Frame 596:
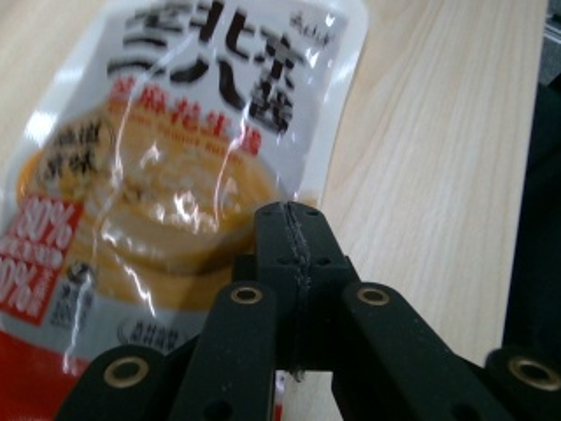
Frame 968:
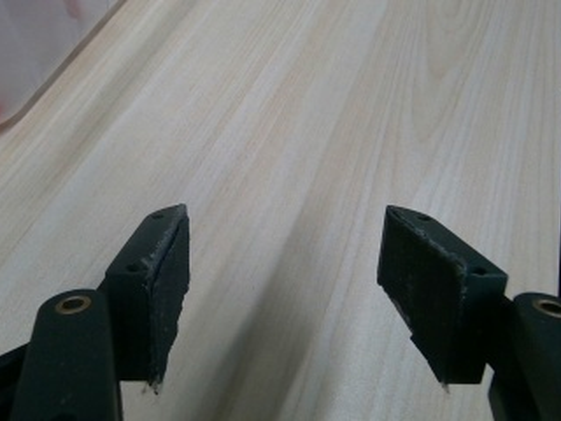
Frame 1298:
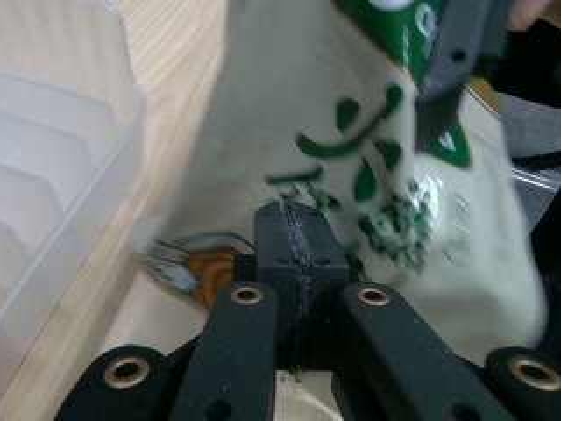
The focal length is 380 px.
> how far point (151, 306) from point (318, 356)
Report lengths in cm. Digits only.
13
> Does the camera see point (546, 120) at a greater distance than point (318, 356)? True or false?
True
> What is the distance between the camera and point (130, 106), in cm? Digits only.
21
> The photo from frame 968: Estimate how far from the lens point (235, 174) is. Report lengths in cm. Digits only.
15
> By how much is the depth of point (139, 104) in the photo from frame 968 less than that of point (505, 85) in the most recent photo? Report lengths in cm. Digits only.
122
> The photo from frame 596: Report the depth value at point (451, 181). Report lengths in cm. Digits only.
14
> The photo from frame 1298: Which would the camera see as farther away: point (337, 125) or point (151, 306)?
point (151, 306)
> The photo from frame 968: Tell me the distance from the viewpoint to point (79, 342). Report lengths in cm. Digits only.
6
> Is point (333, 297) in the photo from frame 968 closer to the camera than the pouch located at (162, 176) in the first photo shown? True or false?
False
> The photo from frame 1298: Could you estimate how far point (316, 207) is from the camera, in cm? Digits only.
12
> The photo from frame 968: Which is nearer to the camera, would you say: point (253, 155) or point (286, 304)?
point (286, 304)
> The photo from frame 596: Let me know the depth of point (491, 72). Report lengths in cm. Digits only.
16
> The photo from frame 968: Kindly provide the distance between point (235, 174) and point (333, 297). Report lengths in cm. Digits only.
6
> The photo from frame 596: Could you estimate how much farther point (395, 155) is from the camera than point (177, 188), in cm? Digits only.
4
